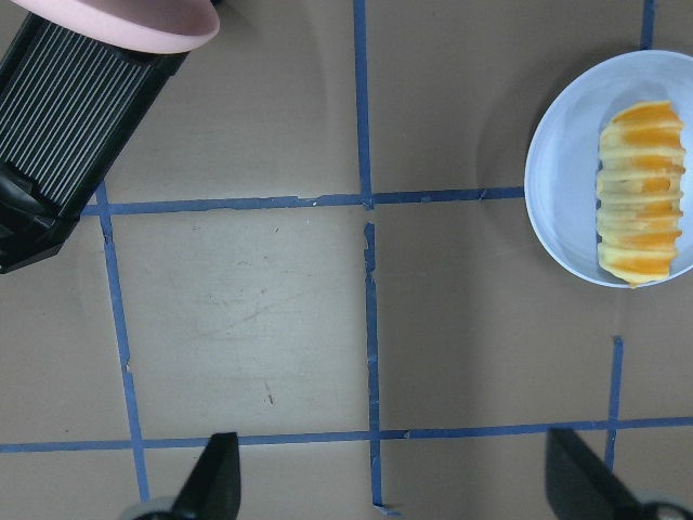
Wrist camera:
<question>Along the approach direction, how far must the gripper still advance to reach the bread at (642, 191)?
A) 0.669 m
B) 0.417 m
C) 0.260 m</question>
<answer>C) 0.260 m</answer>
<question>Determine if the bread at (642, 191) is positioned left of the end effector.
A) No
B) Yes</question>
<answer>A) No</answer>
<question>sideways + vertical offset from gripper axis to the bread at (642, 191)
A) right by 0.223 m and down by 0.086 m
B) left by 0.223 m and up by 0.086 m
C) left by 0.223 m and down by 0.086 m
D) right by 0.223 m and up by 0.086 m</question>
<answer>D) right by 0.223 m and up by 0.086 m</answer>
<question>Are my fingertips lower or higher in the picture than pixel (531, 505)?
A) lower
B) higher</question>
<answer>B) higher</answer>
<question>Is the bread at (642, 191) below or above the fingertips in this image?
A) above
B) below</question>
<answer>A) above</answer>
